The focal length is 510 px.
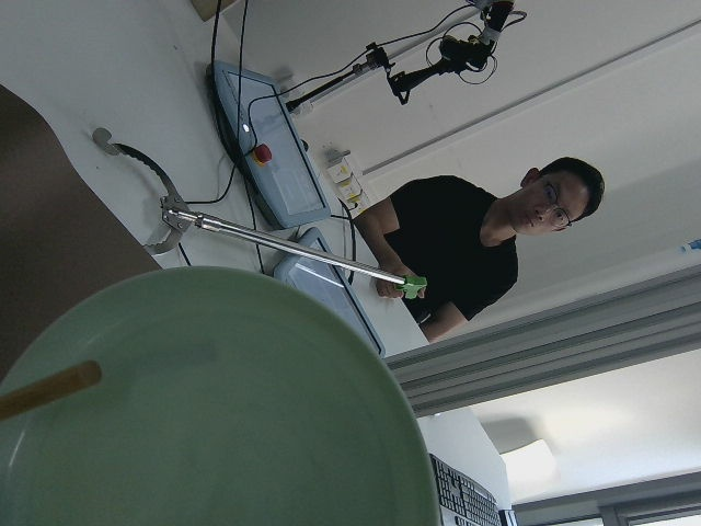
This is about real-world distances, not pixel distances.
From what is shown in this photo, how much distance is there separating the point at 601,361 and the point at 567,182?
1.08m

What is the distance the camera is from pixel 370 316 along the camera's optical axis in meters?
1.10

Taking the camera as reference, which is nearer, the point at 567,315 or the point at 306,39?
the point at 567,315

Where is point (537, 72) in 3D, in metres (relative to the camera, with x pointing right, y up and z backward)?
(0.775, 0.805, -2.122)

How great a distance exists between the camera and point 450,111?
89.04 inches

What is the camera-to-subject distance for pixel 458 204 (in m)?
1.52

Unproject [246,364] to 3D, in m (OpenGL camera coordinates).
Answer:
(-0.041, -0.039, -0.200)

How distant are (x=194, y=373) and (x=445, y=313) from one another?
1437mm

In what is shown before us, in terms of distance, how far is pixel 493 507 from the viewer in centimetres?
135.1

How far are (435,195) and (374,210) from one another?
19.4cm

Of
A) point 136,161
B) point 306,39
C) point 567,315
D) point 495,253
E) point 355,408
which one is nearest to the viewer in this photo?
point 355,408

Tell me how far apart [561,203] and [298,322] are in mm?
1336

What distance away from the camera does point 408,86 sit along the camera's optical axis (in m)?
1.11

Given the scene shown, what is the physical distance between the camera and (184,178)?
69.2cm

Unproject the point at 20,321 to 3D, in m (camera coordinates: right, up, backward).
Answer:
(-0.210, -0.035, -0.322)

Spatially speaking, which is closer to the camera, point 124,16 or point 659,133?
point 124,16

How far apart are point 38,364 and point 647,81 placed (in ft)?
8.02

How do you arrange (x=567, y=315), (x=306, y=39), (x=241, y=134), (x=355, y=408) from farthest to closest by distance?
(x=306, y=39) > (x=241, y=134) > (x=567, y=315) > (x=355, y=408)

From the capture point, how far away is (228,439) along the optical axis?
19.5 centimetres

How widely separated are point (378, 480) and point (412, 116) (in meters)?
2.26

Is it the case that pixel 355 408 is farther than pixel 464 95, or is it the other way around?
pixel 464 95

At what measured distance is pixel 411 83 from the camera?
1.10 meters

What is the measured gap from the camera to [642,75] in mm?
2071
